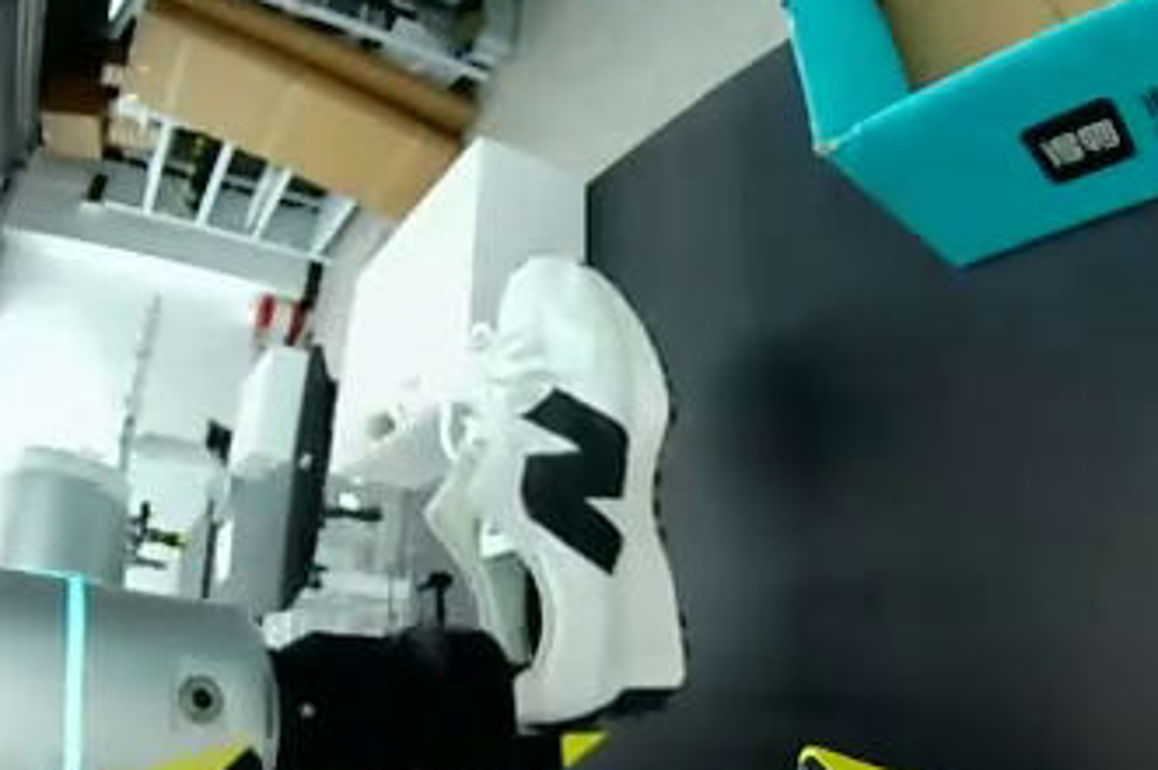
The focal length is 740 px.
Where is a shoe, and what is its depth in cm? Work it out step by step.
Pixel: (554, 418)
Edges: (434, 497), (654, 484)
Span in the image = √((654 − 434)² + (497 − 484)²) = 220 px
Actual span ≈ 12.6 cm
Depth = focal length × actual span / span in the image = 740 × 12.6 / 220 = 42.4 cm
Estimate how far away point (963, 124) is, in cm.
28.1
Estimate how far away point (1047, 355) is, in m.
0.35
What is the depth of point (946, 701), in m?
0.38
